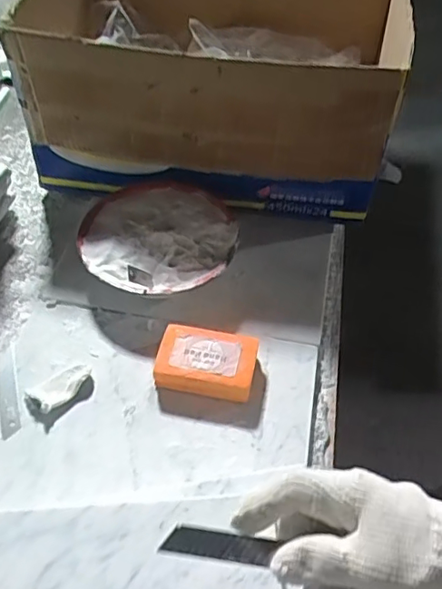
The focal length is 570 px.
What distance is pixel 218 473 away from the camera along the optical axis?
0.51m

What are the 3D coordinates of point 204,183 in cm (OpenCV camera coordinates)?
(-1.9, -13.1, 68.6)

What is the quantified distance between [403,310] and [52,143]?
124.3 centimetres

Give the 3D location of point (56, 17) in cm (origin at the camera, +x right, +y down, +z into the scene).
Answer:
(-19.2, -32.4, 69.4)

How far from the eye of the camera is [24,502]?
19.26 inches

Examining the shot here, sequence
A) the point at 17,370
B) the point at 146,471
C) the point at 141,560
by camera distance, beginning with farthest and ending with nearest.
the point at 17,370
the point at 146,471
the point at 141,560

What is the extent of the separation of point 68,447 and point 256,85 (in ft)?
1.27

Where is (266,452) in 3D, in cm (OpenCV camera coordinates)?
(4.2, 14.4, 51.4)

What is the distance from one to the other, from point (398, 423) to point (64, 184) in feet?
3.58

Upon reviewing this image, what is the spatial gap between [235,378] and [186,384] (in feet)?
0.16

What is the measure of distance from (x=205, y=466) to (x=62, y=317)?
0.23 m

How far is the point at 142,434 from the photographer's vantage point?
0.53 meters

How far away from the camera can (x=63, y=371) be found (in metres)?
0.56

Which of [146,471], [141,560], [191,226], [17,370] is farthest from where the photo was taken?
[191,226]

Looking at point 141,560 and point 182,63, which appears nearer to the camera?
point 141,560

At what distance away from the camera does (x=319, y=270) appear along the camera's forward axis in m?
0.67

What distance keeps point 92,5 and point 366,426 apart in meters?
1.12

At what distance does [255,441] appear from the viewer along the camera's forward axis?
1.708 ft

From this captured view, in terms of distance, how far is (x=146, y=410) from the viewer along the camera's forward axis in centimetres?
54.3

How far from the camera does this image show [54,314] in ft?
2.02

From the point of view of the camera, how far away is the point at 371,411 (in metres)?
1.46

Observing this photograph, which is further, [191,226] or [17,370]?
[191,226]
